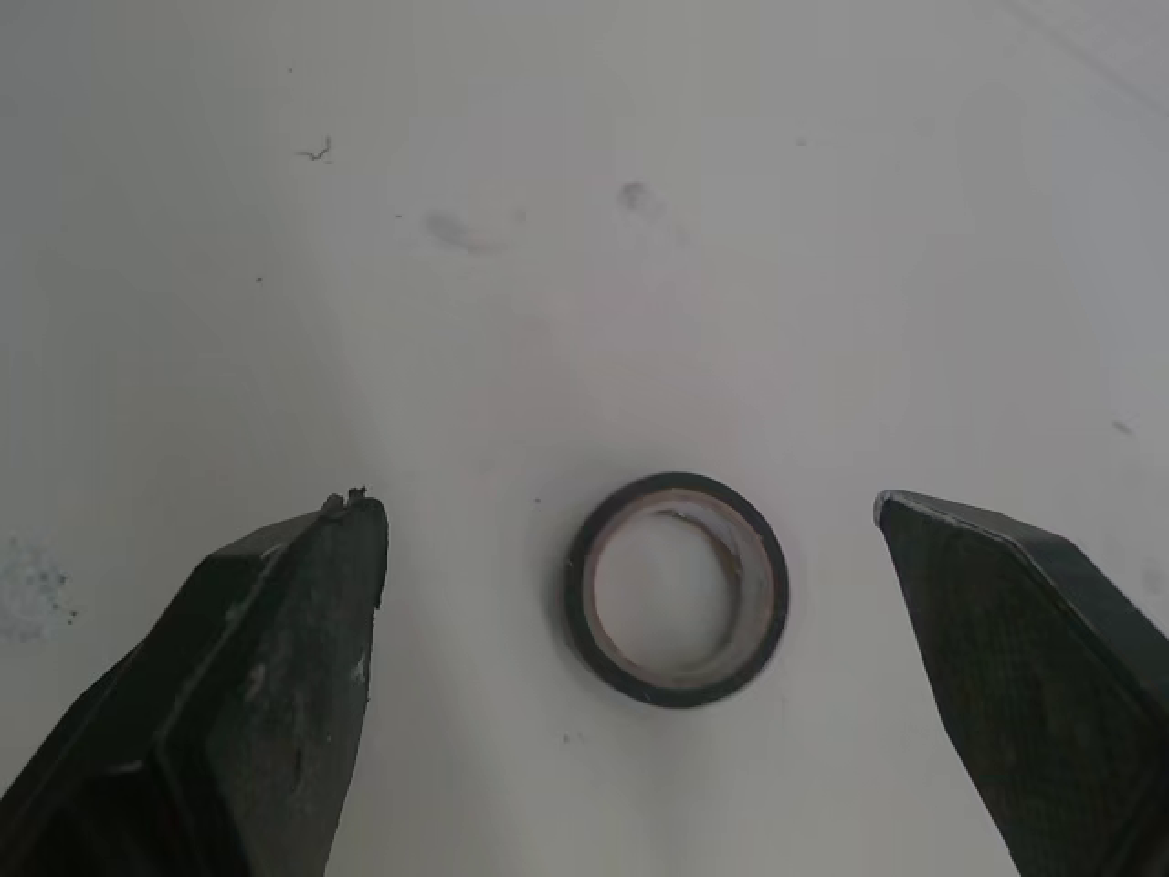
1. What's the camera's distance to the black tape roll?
6.6 in.
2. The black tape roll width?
2.0 in.
